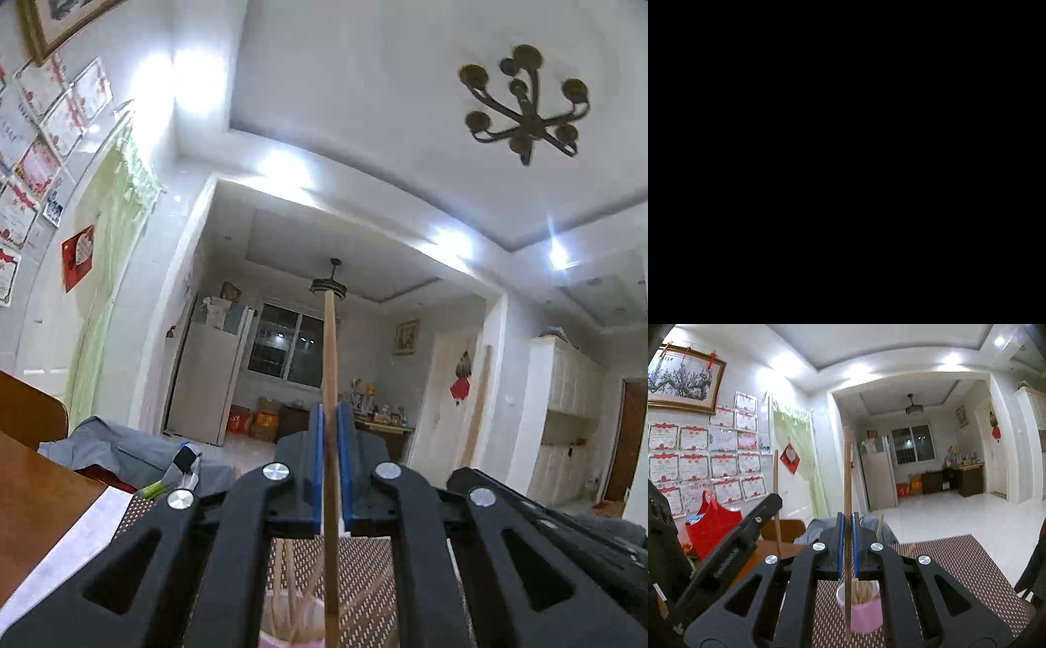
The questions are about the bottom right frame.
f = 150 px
Could you estimate how far the dotted mat at [958, 568] is from the camera? I need it in meters. Return JSON.
Answer:
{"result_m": 0.29}
I'd like the distance from the camera to point [895, 469]. I need it in meters. Return JSON.
Answer:
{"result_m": 4.40}
depth from camera for point [924, 412]
I need it in meters. Return JSON.
Answer:
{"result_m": 3.78}
what's the gap in depth from point [745, 396] to point [958, 416]
I need it in meters. Return JSON.
Answer:
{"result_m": 1.96}
Please tell me whether point [757, 416] or point [860, 347] is farther from the camera. Return JSON.
Answer:
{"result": "point [860, 347]"}
What is the depth value of point [721, 533]? I need it in meters. Return JSON.
Answer:
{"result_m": 0.62}
